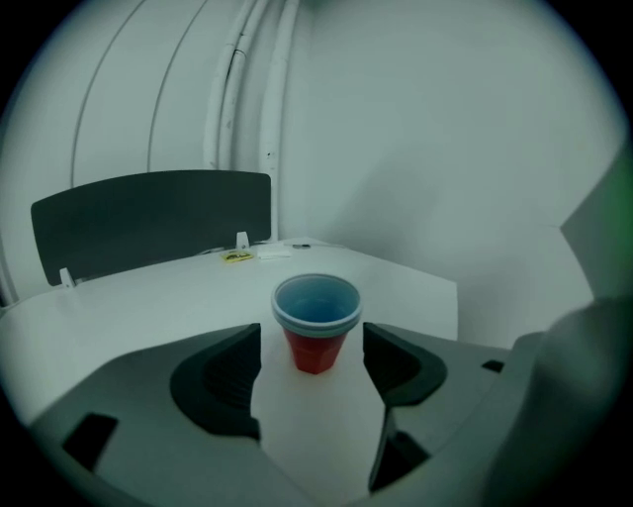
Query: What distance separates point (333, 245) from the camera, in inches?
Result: 22.7 in or so.
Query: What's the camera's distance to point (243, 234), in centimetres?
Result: Its depth is about 46.3 cm.
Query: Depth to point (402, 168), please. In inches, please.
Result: Around 16.6 in.
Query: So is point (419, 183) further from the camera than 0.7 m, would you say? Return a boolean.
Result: False
